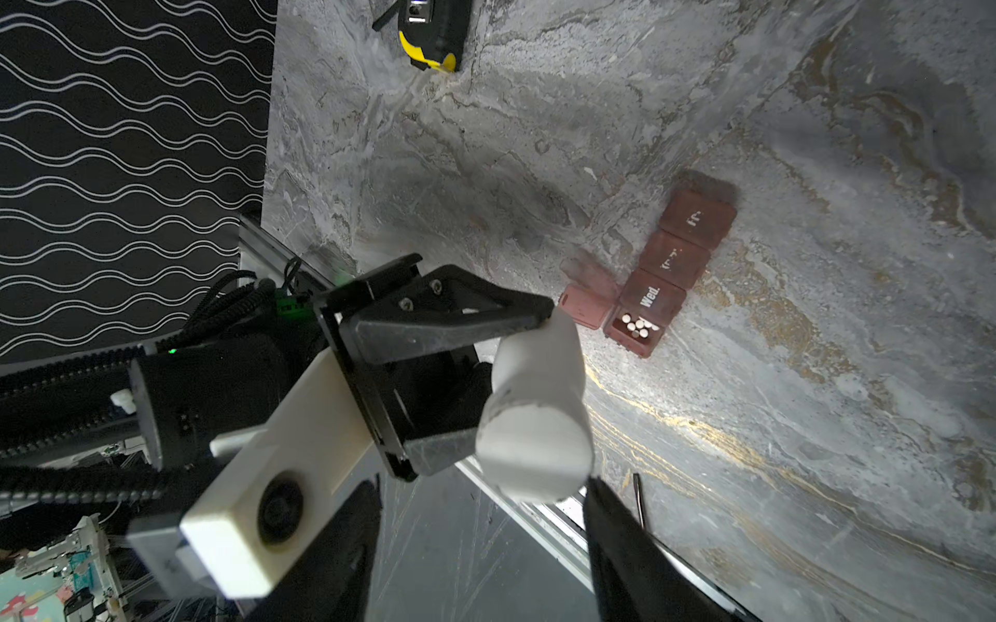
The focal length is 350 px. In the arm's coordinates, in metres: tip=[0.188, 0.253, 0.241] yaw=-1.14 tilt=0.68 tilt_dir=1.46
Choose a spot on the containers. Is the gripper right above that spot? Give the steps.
Containers: at (671, 263)
Where the gripper would land: (633, 339)
Error right in the picture ≈ 0.022 m
Error up in the picture ≈ 0.055 m
Picture right, in the arm's axes = (cos(yaw), sin(yaw)) = (cos(-1.14), sin(-1.14)) = (0.418, -0.909)
Picture up, in the arm's axes = (-sin(yaw), cos(yaw)) = (0.909, 0.418)
Move = error right * picture right + error up * picture up = 0.022 * (0.418, -0.909) + 0.055 * (0.909, 0.418) = (0.059, 0.003) m
Target = tip + move = (0.188, 0.253) + (0.059, 0.003) = (0.247, 0.256) m
Length of the move = sqrt(0.059^2 + 0.003^2) = 0.059 m
Lined up (within 0.02 m)? 0.059 >= 0.02, so no
